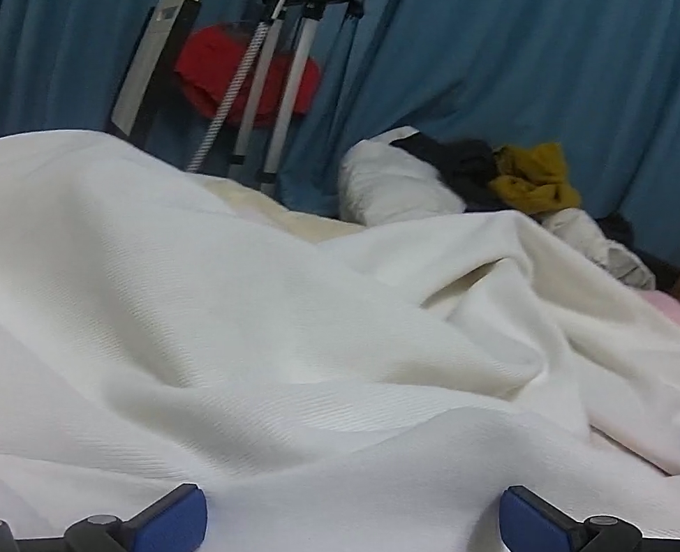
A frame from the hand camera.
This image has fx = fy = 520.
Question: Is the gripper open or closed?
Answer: Open

Question: For the spot at pixel <570, 240> and the spot at pixel <512, 95>, which is farther from the camera?
Answer: spot at pixel <512, 95>

Question: Is the tripod at <252, 101> less than 6 ft away from where the picture was taken? Reply YES or NO.
Answer: YES

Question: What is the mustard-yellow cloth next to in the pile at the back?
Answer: A black cloth

Question: Which would the camera see as farther away: the spot at pixel <666, 220> or the spot at pixel <364, 19>?
Answer: spot at pixel <666, 220>

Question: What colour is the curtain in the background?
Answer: The curtain is blue.

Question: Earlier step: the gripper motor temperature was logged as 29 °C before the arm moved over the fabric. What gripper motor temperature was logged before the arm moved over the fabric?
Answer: The logged gripper motor temperature was 29 °C.

Question: Is the spot at pixel <616, 132> less than 3 ft away from where the picture was taken? Reply YES or NO.
Answer: NO

